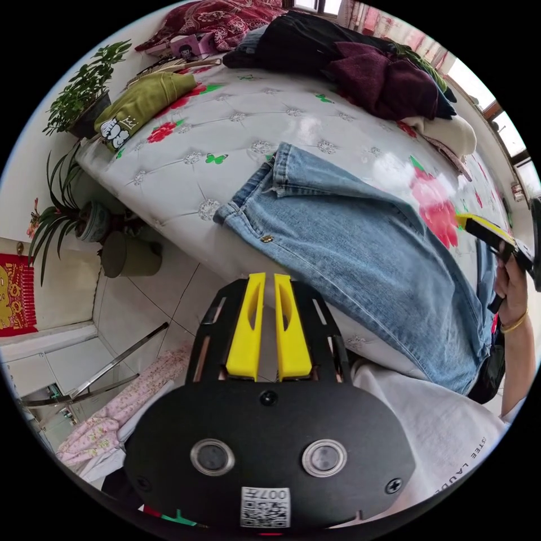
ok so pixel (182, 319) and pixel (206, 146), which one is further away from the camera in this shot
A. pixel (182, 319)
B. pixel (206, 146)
A
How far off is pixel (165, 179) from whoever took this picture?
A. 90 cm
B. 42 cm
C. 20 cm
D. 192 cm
C
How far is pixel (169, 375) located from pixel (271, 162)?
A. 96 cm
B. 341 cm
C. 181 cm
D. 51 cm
A
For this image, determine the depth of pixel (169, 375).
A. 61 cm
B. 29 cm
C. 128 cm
A
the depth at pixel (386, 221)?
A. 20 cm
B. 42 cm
A
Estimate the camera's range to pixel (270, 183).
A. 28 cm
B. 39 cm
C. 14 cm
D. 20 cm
D
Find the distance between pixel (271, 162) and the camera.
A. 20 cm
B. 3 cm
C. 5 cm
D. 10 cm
A
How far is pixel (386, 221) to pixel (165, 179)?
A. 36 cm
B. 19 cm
A
